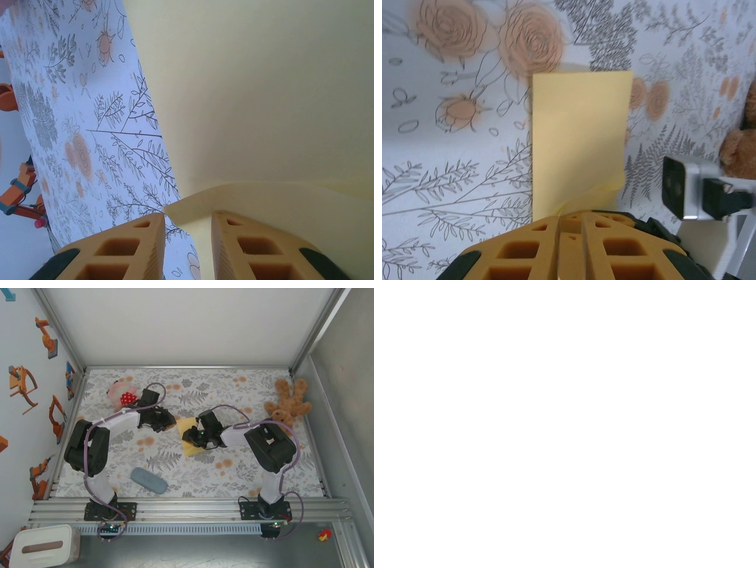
**I'd like to know which is nearer the camera: the floral table cover at (457,174) or the brown teddy bear at (740,146). Use a full sentence.**
In this photo, of the floral table cover at (457,174) and the brown teddy bear at (740,146), the one closer to the camera is the floral table cover.

**Is the surface at (742,173) or the surface at (504,231) the nearer one? Use a full sentence.**
Between the surface at (742,173) and the surface at (504,231), the one that comes first in depth is the surface at (504,231).

**Looking at this photo, what's the depth of the surface at (402,242)? Round it. Use a full sentence.**
The distance between the lens and the surface at (402,242) is 12 centimeters.

**what's the real distance the floral table cover at (457,174) to the brown teddy bear at (740,146)
Round it. Use a full sentence.**
The real-world distance between the floral table cover at (457,174) and the brown teddy bear at (740,146) is approximately 45 centimeters.

